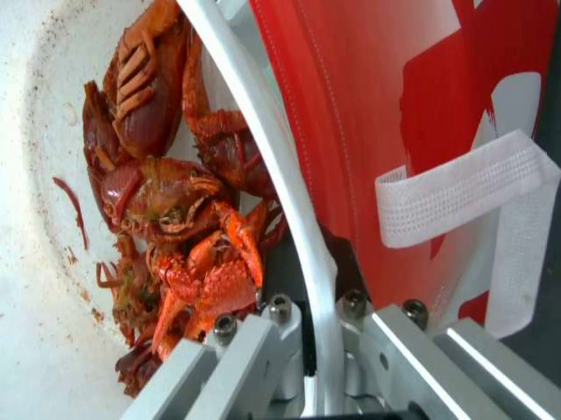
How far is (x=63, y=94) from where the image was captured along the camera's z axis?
0.174m

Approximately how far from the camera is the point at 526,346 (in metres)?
0.329

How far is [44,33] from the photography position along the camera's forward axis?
0.164 m

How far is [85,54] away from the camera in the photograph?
0.556 feet

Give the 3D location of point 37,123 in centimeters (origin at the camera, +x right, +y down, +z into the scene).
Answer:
(-15.1, -4.0, 17.5)

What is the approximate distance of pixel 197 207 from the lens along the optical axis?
141 mm

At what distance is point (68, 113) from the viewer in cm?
17.7

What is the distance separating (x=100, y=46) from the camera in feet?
0.557

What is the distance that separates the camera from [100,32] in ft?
0.554

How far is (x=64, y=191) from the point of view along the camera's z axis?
186 mm
